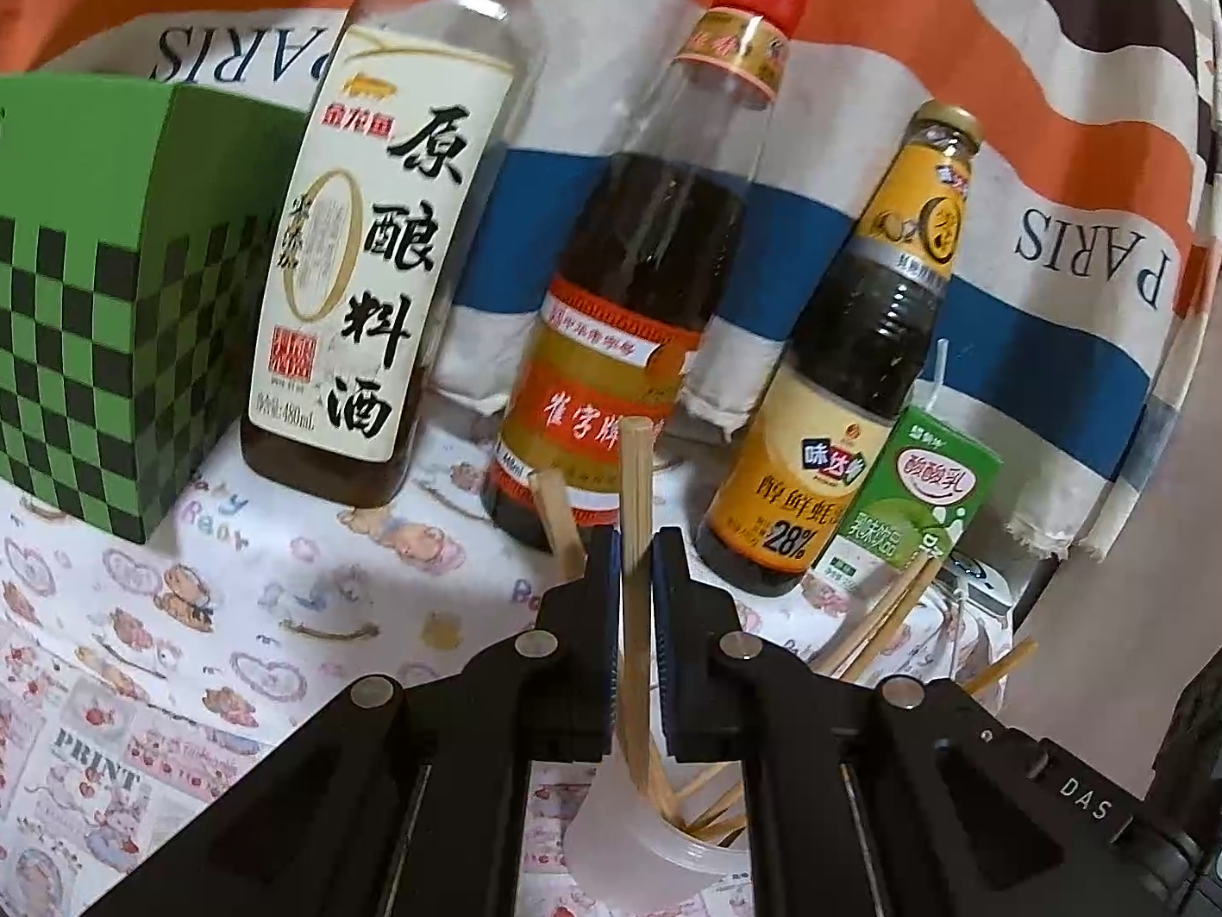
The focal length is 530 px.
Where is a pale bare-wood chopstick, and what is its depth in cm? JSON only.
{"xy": [1026, 648], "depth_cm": 16.0}
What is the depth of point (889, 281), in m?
0.192
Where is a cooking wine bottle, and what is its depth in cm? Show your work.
Location: (633, 293)
Edges: (579, 216), (724, 279)
Size in the image = sqrt((724 - 579)^2 + (279 - 216)^2) = 158 px
Actual size ≈ 5.6 cm
Distance from the camera = focal length * actual size / size in the image = 530 * 5.6 / 158 = 18.8 cm
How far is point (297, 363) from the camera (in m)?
0.151
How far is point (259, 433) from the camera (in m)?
0.158
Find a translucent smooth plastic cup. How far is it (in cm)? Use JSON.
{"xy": [623, 854], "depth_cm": 15.7}
